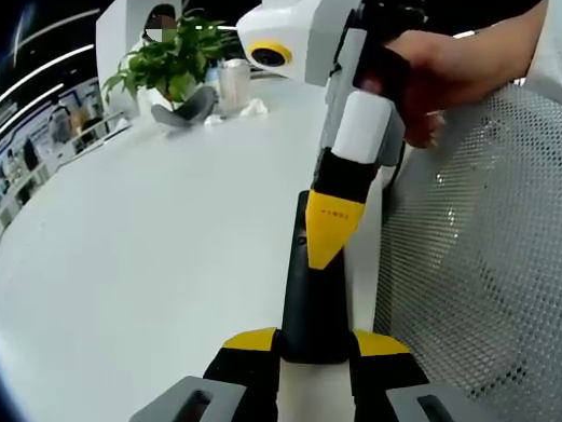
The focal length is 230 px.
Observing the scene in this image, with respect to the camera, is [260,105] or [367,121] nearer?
[367,121]

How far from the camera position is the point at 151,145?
459 mm

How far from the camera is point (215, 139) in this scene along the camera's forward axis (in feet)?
1.327

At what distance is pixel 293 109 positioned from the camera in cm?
52.5

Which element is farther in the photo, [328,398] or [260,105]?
[260,105]

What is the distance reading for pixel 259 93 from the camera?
0.774 meters

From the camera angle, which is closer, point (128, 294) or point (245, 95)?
point (128, 294)

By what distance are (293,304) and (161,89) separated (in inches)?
24.08

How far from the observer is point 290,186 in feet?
0.825

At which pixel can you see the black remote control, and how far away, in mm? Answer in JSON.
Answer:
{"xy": [315, 305], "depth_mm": 111}

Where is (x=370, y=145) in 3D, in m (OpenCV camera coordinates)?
(0.038, -0.029, 0.089)

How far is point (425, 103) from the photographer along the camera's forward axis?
11.0cm

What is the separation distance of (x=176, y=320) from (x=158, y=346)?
0.085 feet

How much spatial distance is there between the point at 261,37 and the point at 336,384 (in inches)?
7.91

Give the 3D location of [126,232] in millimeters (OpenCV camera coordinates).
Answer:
(-182, 23, 221)

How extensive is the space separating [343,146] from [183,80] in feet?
1.871

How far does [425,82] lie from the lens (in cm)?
10.0

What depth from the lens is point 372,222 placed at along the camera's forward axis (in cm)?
19.0

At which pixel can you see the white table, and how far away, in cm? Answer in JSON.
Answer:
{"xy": [155, 262], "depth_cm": 18.2}
